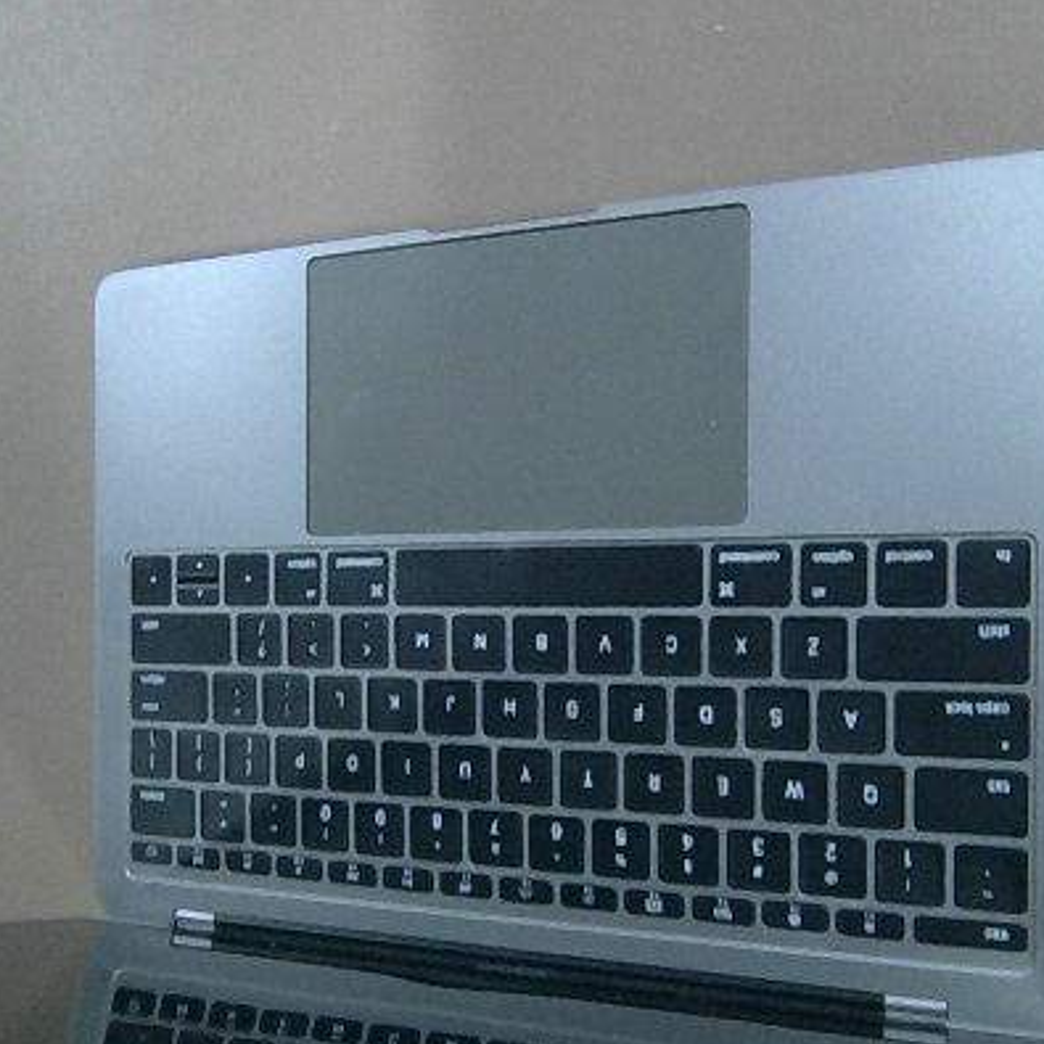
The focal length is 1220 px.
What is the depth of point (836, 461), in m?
0.31
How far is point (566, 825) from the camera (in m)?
0.34
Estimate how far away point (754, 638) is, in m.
0.32
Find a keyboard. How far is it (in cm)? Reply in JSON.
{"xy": [754, 741], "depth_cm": 32.0}
